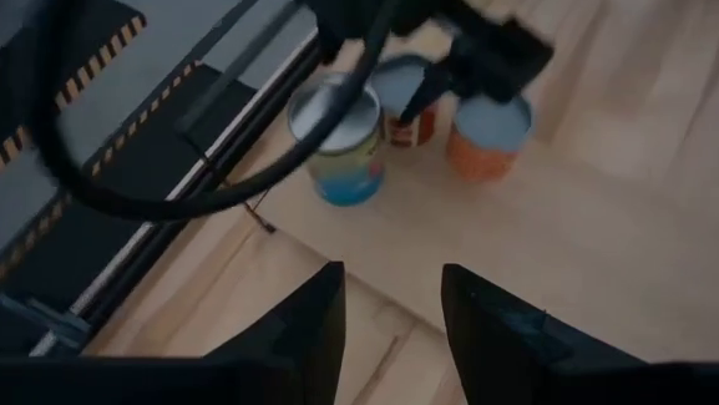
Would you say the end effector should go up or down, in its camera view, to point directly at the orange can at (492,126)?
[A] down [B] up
B
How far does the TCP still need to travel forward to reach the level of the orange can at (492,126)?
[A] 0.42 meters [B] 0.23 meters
B
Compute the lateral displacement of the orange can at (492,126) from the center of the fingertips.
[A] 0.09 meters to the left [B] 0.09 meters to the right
B
